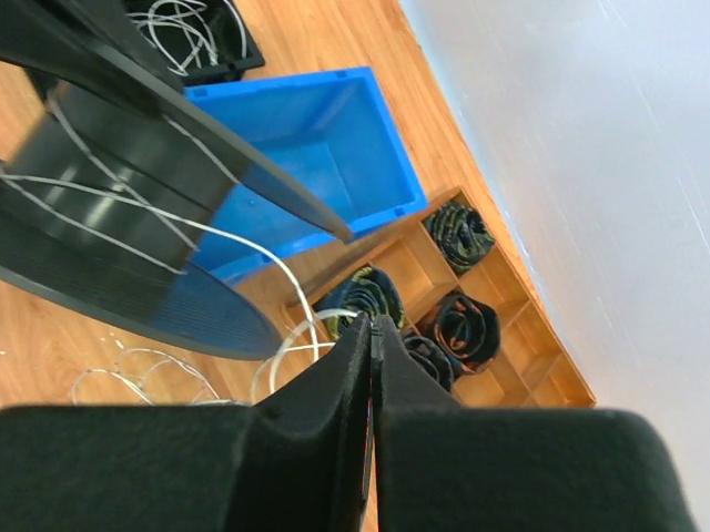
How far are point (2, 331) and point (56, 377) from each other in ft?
0.171

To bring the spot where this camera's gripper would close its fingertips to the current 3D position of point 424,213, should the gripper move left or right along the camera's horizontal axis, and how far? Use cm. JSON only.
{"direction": "right", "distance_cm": 7.4}

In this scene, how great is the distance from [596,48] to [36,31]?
53.5 centimetres

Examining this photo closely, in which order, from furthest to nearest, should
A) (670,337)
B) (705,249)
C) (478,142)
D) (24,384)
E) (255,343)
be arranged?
(478,142), (670,337), (705,249), (24,384), (255,343)

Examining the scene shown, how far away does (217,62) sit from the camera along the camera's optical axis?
50.2 centimetres

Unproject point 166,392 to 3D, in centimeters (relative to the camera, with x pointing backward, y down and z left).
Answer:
(-43.5, 11.2, 16.5)

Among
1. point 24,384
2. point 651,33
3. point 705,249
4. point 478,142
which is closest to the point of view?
point 24,384

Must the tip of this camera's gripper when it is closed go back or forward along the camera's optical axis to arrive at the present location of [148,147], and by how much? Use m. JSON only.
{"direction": "forward", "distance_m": 0.038}

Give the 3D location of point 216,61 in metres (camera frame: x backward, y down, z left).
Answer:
(-0.501, -0.211, 0.141)

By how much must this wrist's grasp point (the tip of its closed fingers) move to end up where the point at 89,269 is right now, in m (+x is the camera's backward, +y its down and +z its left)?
(-0.024, -0.017, 0.099)

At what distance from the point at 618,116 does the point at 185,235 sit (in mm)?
488

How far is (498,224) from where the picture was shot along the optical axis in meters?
0.666

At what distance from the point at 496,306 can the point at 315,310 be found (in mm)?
275

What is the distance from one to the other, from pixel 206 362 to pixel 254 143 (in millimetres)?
231

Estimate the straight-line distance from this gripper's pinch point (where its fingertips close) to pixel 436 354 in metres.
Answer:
0.362

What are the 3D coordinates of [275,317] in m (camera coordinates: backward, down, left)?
(-0.493, 0.052, 0.079)

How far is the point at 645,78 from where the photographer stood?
464 millimetres

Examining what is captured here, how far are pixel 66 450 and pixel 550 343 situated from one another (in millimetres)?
652

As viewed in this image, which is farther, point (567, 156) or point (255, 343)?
point (567, 156)

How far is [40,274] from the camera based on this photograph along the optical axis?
0.474 feet

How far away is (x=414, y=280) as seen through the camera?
1.883 feet

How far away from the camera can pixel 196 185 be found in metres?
0.203

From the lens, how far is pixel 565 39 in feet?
1.693

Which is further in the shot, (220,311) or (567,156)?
(567,156)

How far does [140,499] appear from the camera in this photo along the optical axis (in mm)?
31

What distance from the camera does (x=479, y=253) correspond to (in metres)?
0.537

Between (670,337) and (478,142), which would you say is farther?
(478,142)
